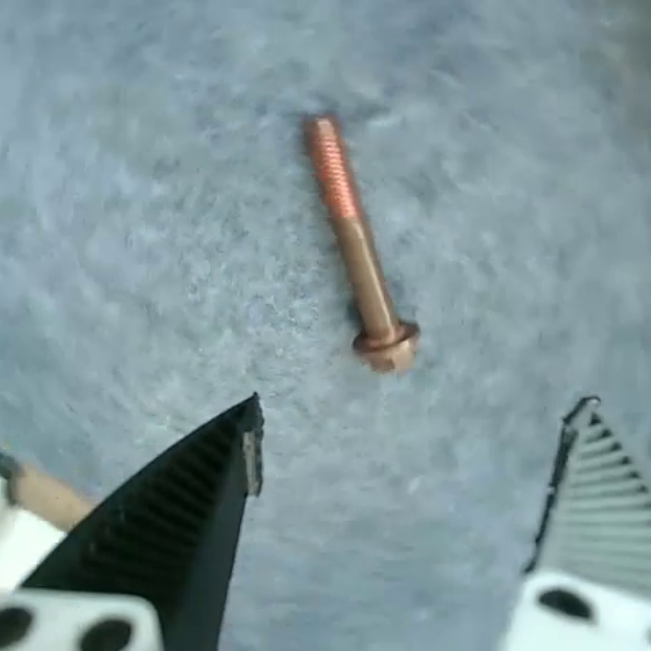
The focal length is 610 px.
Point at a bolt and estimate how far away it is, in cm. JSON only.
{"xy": [357, 243], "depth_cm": 17.7}
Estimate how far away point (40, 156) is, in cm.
17.5
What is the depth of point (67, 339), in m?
0.201
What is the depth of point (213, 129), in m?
0.167
